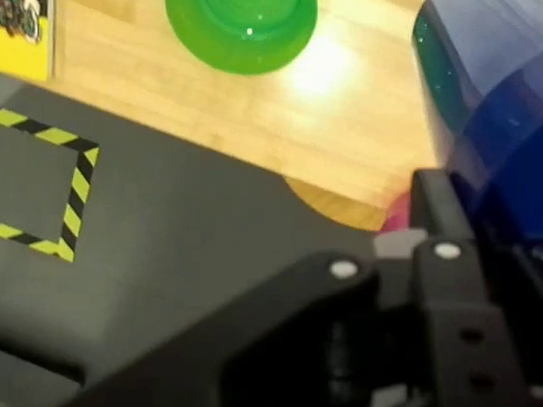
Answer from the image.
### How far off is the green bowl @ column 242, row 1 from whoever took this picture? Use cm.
about 59.6 cm

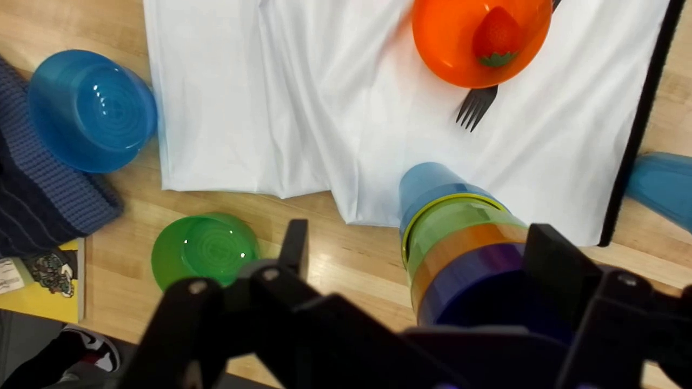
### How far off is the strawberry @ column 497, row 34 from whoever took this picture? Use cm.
about 35.1 cm

